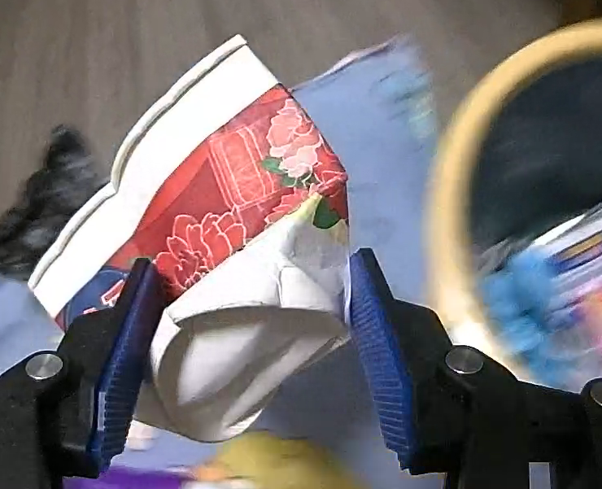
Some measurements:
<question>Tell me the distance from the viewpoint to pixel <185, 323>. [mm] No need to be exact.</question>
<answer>Around 102 millimetres.</answer>
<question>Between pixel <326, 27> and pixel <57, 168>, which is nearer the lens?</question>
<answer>Pixel <57, 168>, it seems.</answer>
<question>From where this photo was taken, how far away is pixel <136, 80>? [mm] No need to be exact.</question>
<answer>783 millimetres.</answer>
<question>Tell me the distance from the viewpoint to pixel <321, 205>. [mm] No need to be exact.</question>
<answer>The depth is 115 millimetres.</answer>
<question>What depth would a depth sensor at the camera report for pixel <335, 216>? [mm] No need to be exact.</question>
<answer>119 millimetres from the camera.</answer>
